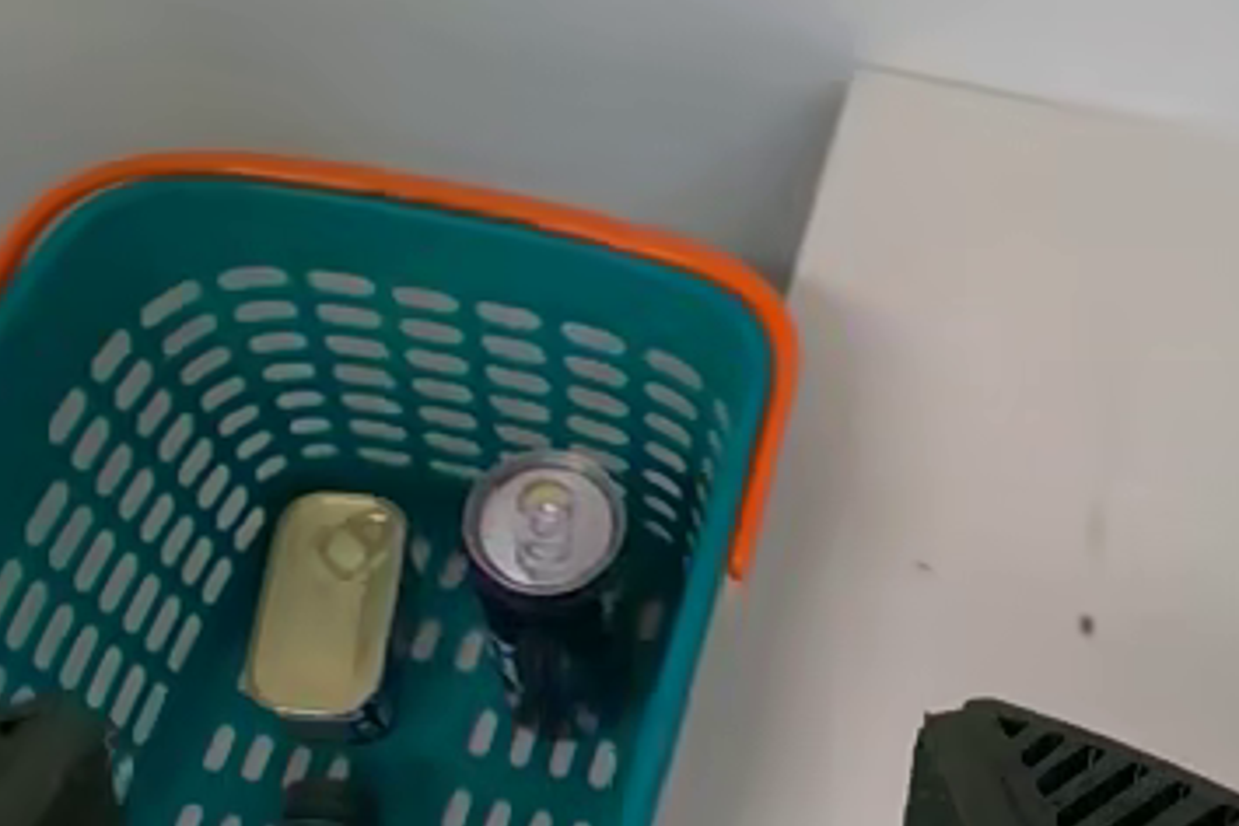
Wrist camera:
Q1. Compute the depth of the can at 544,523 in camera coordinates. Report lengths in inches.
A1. I'd estimate 18.3in.

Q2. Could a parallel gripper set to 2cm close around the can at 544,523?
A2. no

